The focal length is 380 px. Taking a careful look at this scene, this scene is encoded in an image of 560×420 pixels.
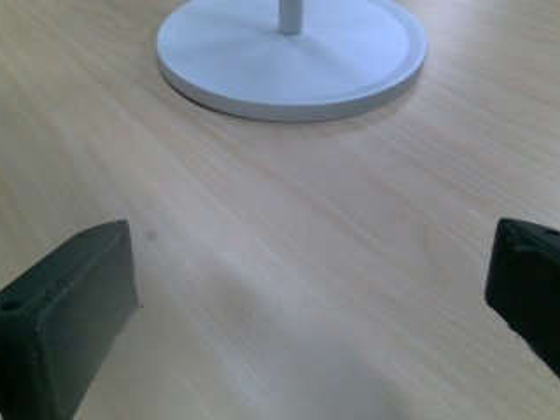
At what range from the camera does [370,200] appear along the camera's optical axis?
0.649ft

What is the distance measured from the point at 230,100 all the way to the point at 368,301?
15.0cm

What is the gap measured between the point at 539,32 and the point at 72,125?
373 mm

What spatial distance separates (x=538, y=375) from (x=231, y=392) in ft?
0.373

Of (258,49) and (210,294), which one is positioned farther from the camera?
(258,49)

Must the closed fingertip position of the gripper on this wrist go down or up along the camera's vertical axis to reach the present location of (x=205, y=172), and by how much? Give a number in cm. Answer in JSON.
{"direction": "up", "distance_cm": 2.7}

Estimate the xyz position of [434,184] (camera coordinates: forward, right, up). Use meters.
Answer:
(0.205, 0.083, 0.014)

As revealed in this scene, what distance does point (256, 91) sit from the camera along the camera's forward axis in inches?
9.59

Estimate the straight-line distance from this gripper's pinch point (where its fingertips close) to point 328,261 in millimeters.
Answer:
65

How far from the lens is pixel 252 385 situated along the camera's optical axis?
139 millimetres

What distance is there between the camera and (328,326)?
15.4 cm

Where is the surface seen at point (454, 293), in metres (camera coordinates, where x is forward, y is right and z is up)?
(0.163, 0.075, -0.036)

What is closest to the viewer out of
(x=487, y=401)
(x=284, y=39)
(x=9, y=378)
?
(x=9, y=378)

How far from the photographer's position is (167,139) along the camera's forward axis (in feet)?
0.755

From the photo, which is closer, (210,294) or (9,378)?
(9,378)

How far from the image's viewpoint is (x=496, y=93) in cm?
26.1

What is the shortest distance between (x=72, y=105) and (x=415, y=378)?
258 mm

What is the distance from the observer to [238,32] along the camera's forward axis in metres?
0.298

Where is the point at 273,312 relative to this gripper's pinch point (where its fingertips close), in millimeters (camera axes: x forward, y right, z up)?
(45, -10, -36)

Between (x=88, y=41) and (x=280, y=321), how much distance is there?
292 millimetres

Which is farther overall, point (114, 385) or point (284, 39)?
point (284, 39)

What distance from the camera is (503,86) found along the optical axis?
26.6 cm

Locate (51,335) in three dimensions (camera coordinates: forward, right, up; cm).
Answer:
(6.1, -3.7, -2.0)

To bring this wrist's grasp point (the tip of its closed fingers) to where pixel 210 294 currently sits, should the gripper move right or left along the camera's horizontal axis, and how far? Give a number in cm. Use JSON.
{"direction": "left", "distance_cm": 3.7}

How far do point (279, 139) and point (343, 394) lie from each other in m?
0.145

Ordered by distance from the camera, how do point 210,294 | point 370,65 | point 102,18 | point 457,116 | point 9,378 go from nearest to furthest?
point 9,378 < point 210,294 < point 457,116 < point 370,65 < point 102,18

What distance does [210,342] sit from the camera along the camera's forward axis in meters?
0.150
